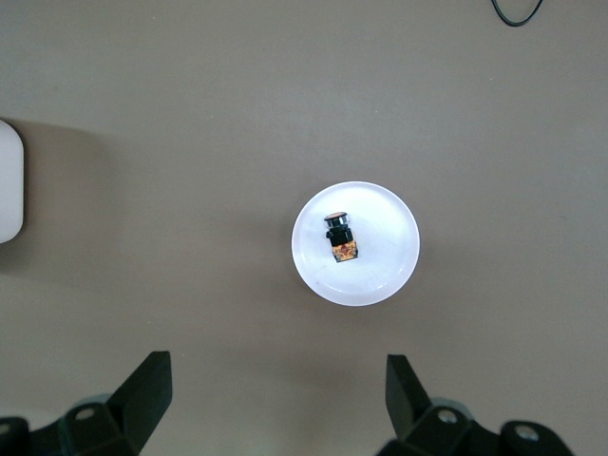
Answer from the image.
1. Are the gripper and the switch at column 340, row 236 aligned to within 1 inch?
no
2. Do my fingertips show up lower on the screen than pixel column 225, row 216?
yes
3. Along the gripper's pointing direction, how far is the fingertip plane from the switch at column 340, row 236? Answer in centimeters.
36.0
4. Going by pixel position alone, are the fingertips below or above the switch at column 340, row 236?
below
